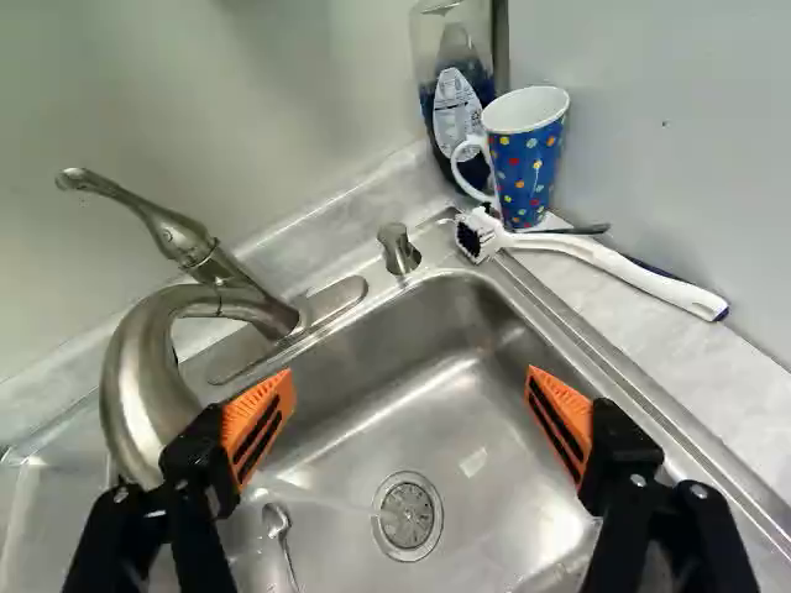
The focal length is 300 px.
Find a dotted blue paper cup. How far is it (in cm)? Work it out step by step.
Pixel: (523, 122)
Endpoints: (459, 144), (556, 163)
Size in the image = √((556 - 459)² + (163 - 144)²) = 99 px
Real size ≈ 11.0 cm
Depth = focal length × real size / size in the image = 300 × 11.0 / 99 = 33.3 cm
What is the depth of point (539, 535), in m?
0.386
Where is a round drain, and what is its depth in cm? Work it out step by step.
Pixel: (408, 528)
Endpoints: (378, 517), (441, 517)
Size in the image = 441 - 378 = 63 px
Real size ≈ 9.9 cm
Depth = focal length × real size / size in the image = 300 × 9.9 / 63 = 47.1 cm
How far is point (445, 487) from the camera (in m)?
0.453
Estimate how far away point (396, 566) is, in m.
0.420
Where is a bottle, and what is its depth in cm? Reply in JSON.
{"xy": [449, 30], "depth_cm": 30.3}
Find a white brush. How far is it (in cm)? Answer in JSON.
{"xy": [482, 235], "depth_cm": 36.0}
